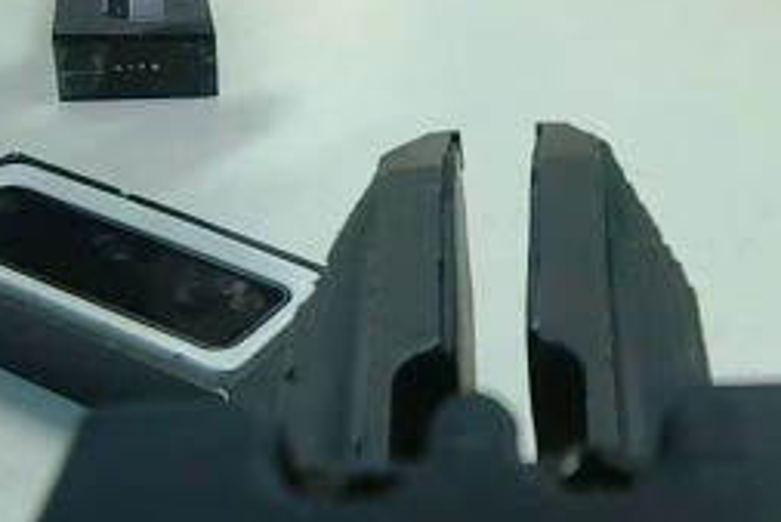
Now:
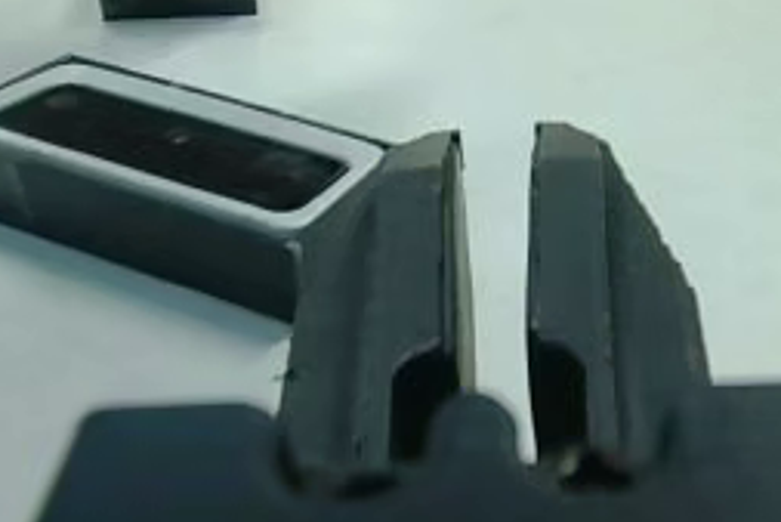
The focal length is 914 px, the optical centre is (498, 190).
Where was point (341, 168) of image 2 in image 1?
[284, 296]
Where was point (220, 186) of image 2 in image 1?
[158, 315]
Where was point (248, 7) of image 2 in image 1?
[209, 90]
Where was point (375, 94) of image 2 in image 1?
[332, 199]
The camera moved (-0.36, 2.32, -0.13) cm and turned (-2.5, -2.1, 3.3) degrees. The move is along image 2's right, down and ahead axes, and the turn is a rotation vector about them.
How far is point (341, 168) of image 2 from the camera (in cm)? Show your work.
In image 1: (284, 296)
Lens distortion: small
With the camera's turn undone = (284, 296) rotated by (2.5, 2.1, -3.3) degrees = (325, 266)
Parallax in y = 266 − 168 = 98 px
Pixels from centre = 266 − 190 = 76 px
Depth = (focal length × move down − pixels from centre × move ahead) / parallax = (914 × 2.32 − 76 × (-0.13)) / 98 = (2120.48 − (-9.88)) / 98 = 2130.36 / 98 = 21.7 cm
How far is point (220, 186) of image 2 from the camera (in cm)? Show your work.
In image 1: (158, 315)
Lens distortion: small
With the camera's turn undone = (158, 315) rotated by (2.5, 2.1, -3.3) degrees = (204, 291)
Parallax in y = 291 − 186 = 105 px
Pixels from centre = 291 − 190 = 101 px
Depth = (focal length × move down − pixels from centre × move ahead) / parallax = (914 × 2.32 − 101 × (-0.13)) / 105 = (2120.48 − (-13.13)) / 105 = 2133.61 / 105 = 20.3 cm
